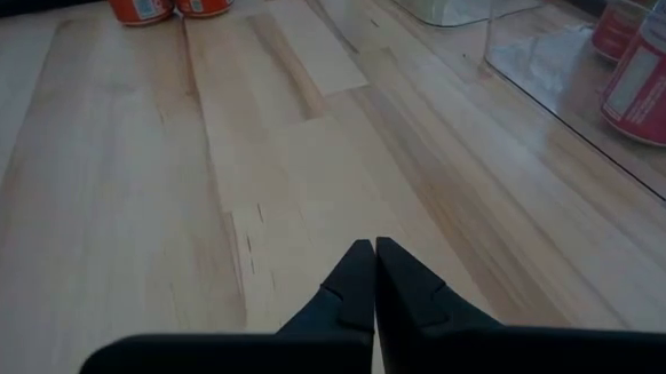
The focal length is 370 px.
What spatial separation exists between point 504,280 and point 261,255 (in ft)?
0.41

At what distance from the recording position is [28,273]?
19.6 centimetres

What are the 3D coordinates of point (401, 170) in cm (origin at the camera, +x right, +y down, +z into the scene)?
(4.3, -1.0, 23.8)

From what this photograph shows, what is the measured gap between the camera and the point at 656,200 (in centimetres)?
21.3

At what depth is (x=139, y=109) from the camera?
29.5 cm

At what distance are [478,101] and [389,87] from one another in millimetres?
70

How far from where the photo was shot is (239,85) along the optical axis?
313 mm

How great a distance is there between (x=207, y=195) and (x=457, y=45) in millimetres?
262

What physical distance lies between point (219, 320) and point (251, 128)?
145mm

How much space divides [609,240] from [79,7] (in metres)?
0.58

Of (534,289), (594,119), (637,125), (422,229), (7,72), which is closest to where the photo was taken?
(534,289)

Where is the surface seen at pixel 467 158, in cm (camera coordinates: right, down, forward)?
(8.8, -1.9, 24.3)

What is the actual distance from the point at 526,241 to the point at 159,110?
0.904ft

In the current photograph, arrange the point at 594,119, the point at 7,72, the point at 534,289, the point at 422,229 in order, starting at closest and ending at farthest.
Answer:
the point at 534,289, the point at 422,229, the point at 594,119, the point at 7,72

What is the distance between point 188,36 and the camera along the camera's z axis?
1.247 ft

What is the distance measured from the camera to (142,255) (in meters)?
0.20

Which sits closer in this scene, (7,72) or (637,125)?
(637,125)

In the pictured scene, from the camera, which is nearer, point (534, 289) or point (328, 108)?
point (534, 289)

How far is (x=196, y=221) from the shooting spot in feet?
0.71

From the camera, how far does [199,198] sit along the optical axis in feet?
0.75

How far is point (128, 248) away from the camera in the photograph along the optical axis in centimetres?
20.5

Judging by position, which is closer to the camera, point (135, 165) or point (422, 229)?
point (422, 229)

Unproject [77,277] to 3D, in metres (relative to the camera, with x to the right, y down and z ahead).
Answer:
(-0.137, 0.048, 0.194)
